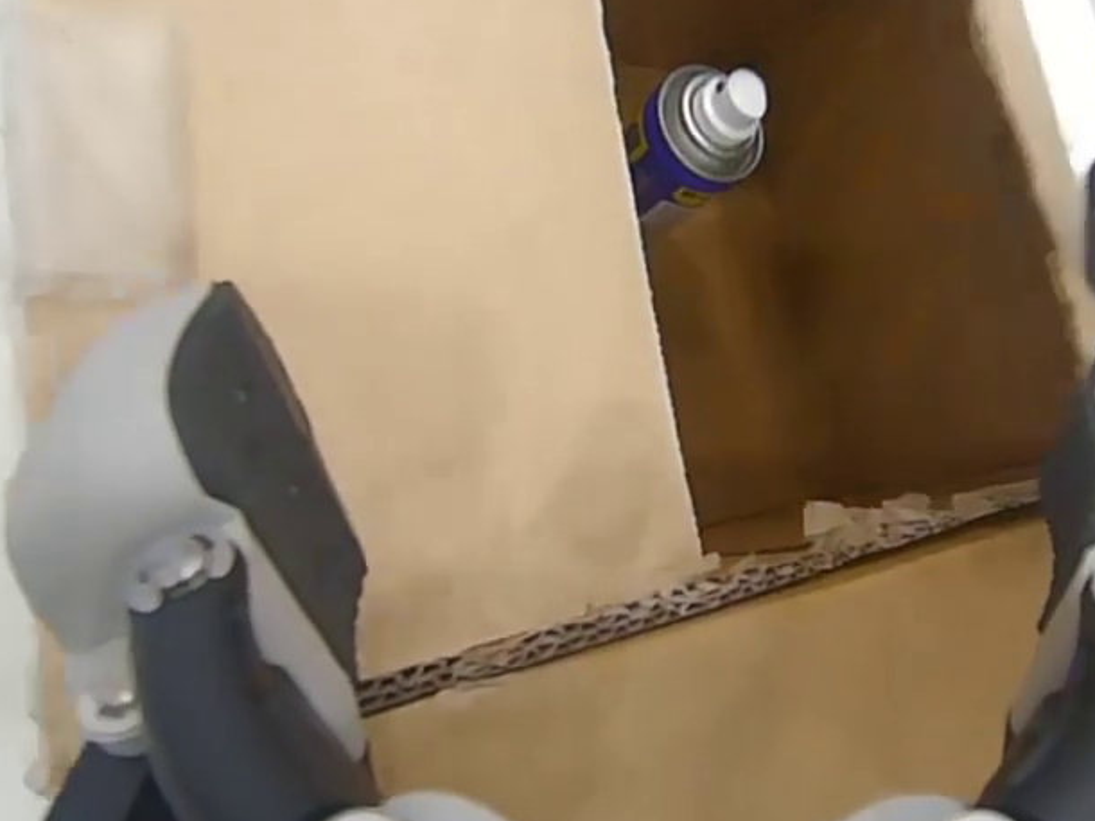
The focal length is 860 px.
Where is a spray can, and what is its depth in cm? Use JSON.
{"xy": [706, 132], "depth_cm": 36.3}
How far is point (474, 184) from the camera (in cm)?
18.7
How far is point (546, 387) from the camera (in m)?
0.187
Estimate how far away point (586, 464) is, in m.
0.188
